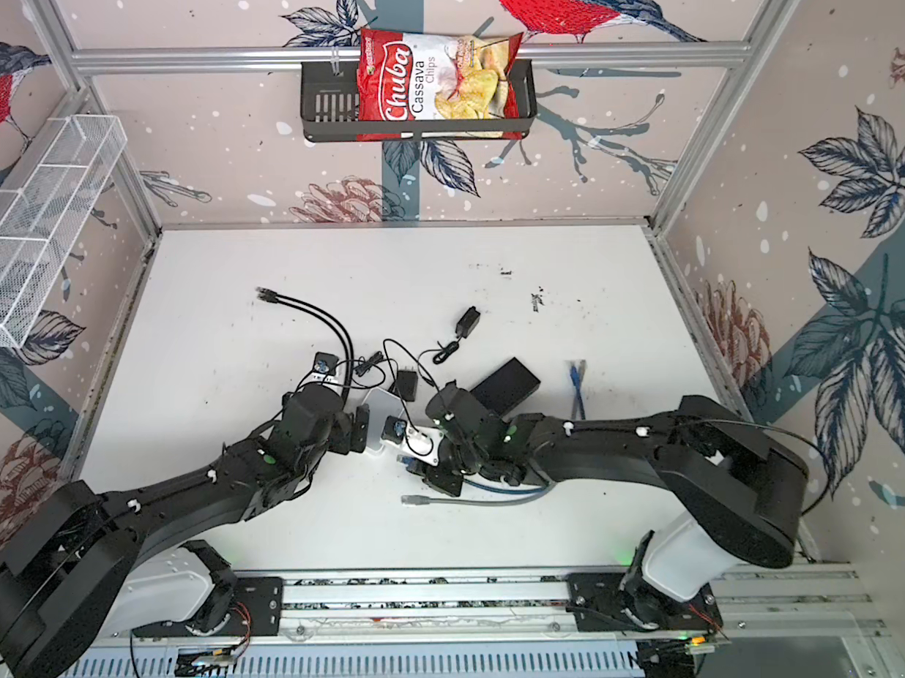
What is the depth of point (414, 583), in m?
0.773
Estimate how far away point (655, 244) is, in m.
1.249
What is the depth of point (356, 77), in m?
0.917
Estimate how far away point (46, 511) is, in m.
0.448
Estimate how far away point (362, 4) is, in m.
0.930
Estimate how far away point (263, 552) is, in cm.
81.4
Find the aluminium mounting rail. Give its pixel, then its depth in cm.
(504, 613), 74.1 cm
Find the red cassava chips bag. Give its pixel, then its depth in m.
(403, 76), 0.905 m
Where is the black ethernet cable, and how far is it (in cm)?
(265, 295), 111.0 cm
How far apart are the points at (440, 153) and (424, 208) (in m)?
0.157
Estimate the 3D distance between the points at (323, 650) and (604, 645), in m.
0.377
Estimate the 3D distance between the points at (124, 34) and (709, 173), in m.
1.186
